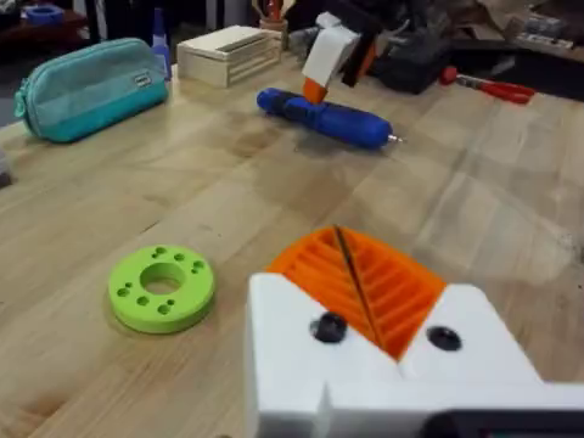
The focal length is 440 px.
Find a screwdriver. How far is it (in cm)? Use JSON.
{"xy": [342, 122], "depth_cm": 60.6}
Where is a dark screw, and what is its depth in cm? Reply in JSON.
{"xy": [444, 338], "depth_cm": 13.6}
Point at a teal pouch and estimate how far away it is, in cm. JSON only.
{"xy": [99, 84], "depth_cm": 62.2}
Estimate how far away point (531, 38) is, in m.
1.014
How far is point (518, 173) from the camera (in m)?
0.578
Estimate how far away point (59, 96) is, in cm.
57.8
